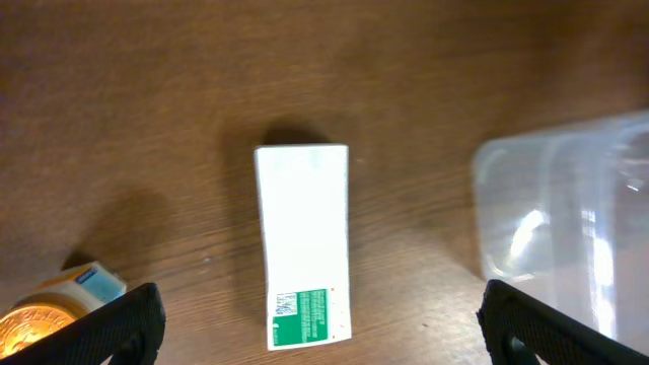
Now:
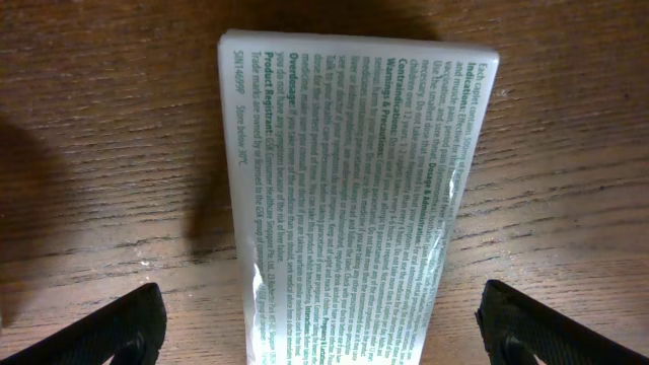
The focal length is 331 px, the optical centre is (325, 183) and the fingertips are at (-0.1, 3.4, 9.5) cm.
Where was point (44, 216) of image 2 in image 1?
[159, 237]
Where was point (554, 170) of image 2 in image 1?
[393, 190]
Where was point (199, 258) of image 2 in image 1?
[234, 253]
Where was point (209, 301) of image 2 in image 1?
[239, 281]
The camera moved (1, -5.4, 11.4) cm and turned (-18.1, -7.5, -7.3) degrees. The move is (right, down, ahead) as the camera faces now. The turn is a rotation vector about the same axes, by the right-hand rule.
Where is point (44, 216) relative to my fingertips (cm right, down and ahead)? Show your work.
In image 1: (159, 237)
Lens distortion: small
Without the rotation = (159, 237) rotated by (18.1, 7.5, 7.3) degrees = (211, 114)
Parallax in x = 211 - 44 = 167 px
Pixels from centre = 211 - 325 = -114 px
Depth = (focal length * move right - pixels from centre * move ahead) / parallax = (331 * 1 - (-114) * 11.4) / 167 = (331 - (-1299.6)) / 167 = 1630.6 / 167 = 9.8 cm
Right of the camera = (x - centre x) * depth / focal length = (44 - 325) * 9.8 / 331 = -8.3 cm
Down from the camera = (y - centre y) * depth / focal length = (216 - 183) * 9.8 / 331 = 1.0 cm
From the fingertips = (right, down, depth) - fingertips = (-8.3, 1.0, 9.8) - (-0.1, 3.4, 9.5) = (-8.2, -2.4, 0.3) cm
If I closed now, would that point be between the fingertips? no
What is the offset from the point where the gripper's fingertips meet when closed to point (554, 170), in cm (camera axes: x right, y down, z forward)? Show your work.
In image 1: (393, 190)
Lens distortion: small
Without the rotation = (393, 190) rotated by (18.1, 7.5, 7.3) degrees = (449, 93)
Parallax in x = 449 - 554 = -105 px
Pixels from centre = 449 - 325 = 124 px
Depth = (focal length * move right - pixels from centre * move ahead) / parallax = (331 * 1 - 124 * 11.4) / (-105) = (331 - 1413.6) / (-105) = -1082.6 / (-105) = 10.3 cm
Right of the camera = (x - centre x) * depth / focal length = (554 - 325) * 10.3 / 331 = 7.1 cm
Down from the camera = (y - centre y) * depth / focal length = (170 - 183) * 10.3 / 331 = -0.4 cm
From the fingertips = (right, down, depth) - fingertips = (7.1, -0.4, 10.3) - (-0.1, 3.4, 9.5) = (7.2, -3.8, 0.8) cm
If I closed now, would that point be between the fingertips? no
